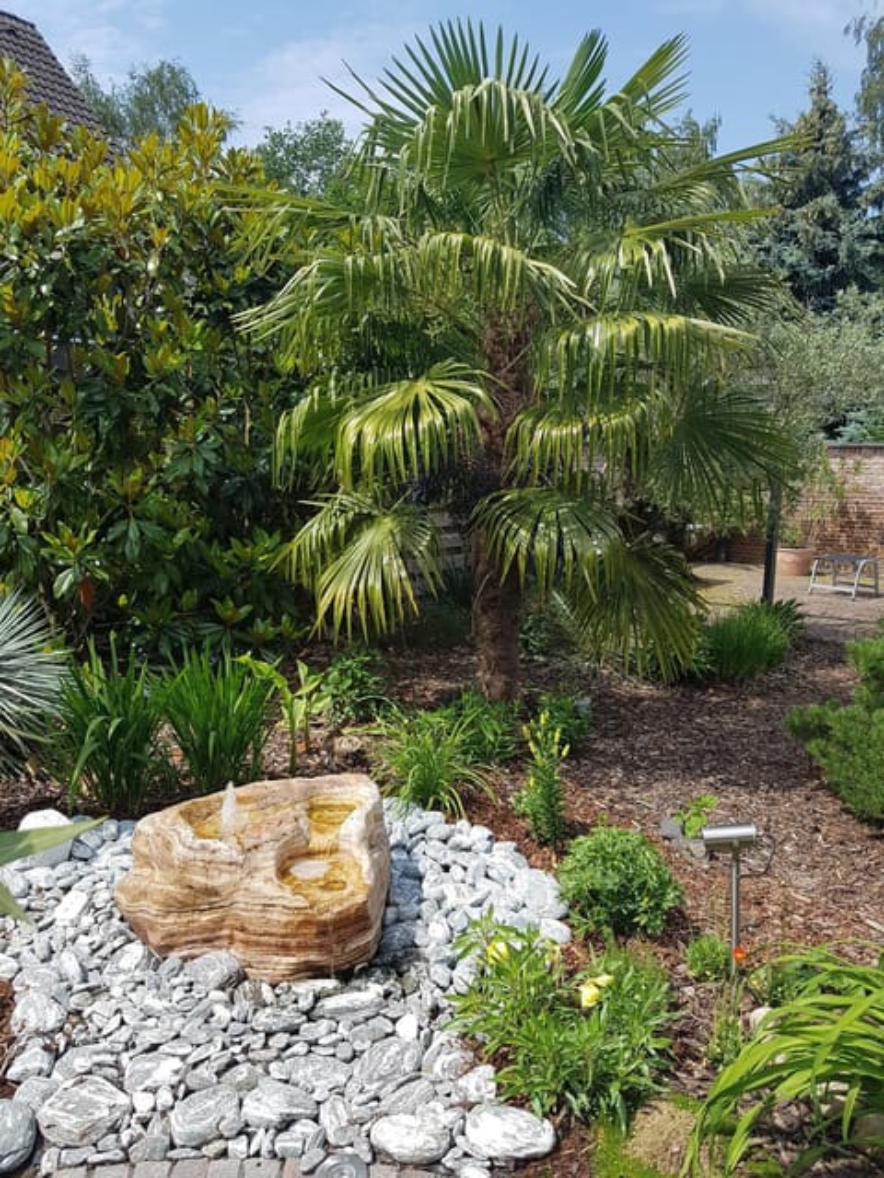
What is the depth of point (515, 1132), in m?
2.15
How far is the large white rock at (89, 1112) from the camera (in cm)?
222.9
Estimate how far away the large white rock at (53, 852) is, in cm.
332.9
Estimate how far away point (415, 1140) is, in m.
2.15
